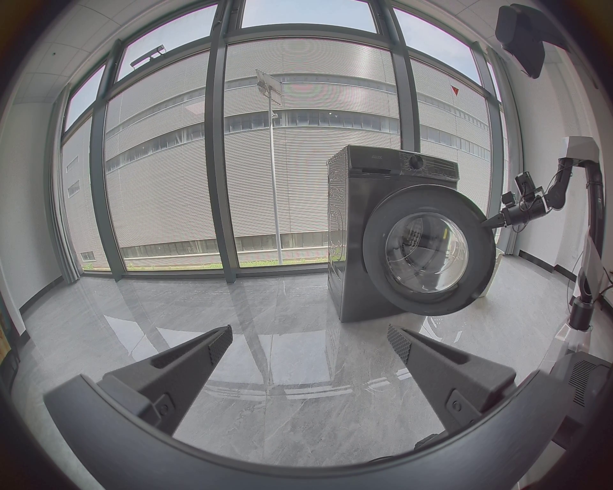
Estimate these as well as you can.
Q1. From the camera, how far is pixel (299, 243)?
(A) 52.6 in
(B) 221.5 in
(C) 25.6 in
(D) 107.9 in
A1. A

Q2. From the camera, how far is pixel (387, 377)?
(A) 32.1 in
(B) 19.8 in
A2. B

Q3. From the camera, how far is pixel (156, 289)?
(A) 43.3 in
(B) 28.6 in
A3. A

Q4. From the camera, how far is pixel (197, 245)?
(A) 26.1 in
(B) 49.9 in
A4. B

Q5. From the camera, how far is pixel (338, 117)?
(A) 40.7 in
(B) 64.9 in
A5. A

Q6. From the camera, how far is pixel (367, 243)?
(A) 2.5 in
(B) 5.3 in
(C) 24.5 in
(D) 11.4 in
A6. C

